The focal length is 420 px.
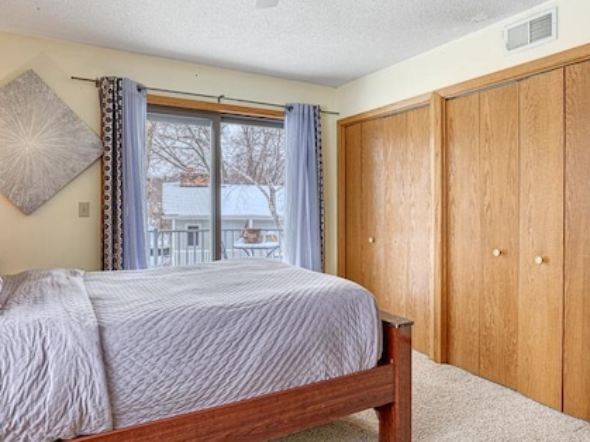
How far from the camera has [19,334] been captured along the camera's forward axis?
1431 mm

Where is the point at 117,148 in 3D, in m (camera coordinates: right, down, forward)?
(-1.37, -0.57, 3.33)

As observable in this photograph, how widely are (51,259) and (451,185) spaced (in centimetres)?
306

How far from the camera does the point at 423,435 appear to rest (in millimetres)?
2201

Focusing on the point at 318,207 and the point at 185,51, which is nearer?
the point at 185,51

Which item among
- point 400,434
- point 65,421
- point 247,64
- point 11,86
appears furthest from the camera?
point 247,64

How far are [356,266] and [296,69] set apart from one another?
6.52 feet

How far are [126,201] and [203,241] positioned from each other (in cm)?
87

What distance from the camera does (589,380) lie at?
2.29 metres

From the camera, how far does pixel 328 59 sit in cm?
354

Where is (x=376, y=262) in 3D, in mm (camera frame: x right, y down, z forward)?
(779, 391, 3967)

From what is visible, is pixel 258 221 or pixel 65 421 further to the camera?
pixel 258 221

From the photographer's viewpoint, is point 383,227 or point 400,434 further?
point 383,227

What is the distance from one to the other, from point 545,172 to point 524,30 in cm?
91

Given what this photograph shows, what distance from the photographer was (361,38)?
121 inches

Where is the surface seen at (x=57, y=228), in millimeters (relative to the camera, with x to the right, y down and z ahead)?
(-1781, 56, 3254)

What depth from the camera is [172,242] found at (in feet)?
13.2

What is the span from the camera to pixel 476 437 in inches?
85.7

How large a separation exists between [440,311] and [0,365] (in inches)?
108

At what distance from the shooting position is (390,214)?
12.4 feet

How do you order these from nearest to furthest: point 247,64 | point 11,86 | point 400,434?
point 400,434
point 11,86
point 247,64

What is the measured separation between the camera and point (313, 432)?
228 centimetres

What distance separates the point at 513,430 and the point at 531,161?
5.15 ft
